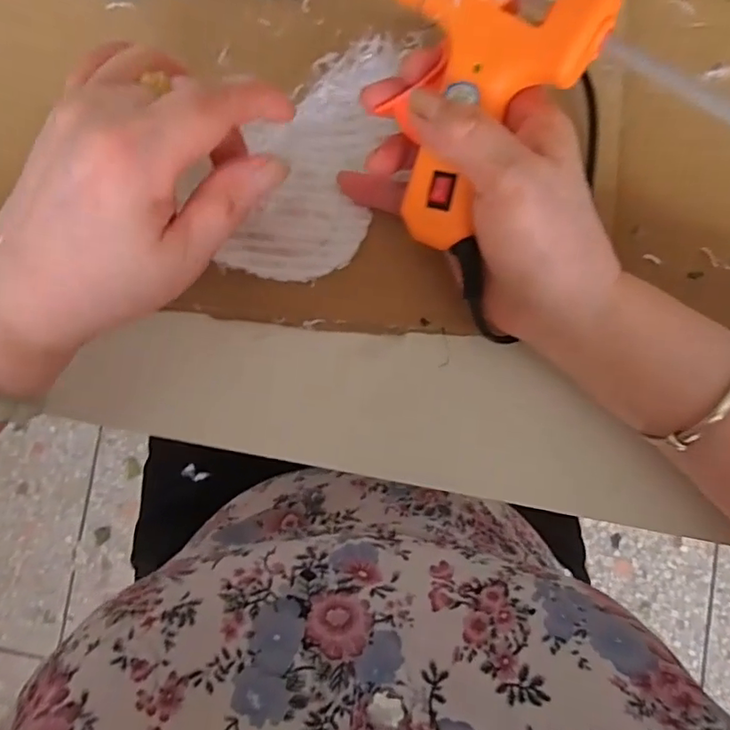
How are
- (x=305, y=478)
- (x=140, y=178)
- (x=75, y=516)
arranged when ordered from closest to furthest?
(x=140, y=178), (x=305, y=478), (x=75, y=516)

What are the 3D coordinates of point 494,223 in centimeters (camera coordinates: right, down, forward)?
(4.9, -5.4, 21.4)

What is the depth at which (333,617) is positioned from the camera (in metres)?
0.223

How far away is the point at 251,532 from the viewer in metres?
0.316

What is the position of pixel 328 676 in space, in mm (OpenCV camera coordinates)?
(-13, 114, 207)

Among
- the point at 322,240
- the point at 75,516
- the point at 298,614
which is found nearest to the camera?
the point at 298,614

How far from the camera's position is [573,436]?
1.058ft

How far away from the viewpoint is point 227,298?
11.01 inches

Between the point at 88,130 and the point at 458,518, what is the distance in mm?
275

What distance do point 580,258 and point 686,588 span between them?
106.1 cm

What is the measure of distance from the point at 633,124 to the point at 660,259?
2.79 inches

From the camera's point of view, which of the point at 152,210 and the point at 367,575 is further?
the point at 367,575

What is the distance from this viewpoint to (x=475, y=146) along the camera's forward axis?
20.8cm

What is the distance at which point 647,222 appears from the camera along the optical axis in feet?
0.929

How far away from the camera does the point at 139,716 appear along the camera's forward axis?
0.597 feet

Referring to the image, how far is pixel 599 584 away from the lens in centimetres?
104.4

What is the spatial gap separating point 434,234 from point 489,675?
0.576 feet

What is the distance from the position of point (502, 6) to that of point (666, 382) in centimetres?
15.9

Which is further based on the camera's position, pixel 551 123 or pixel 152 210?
pixel 551 123

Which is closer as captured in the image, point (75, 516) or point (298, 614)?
point (298, 614)

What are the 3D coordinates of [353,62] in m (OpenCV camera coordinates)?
(-0.005, -0.147, 0.275)

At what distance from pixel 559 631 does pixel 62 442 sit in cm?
108.4

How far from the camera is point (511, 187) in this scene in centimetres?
20.2
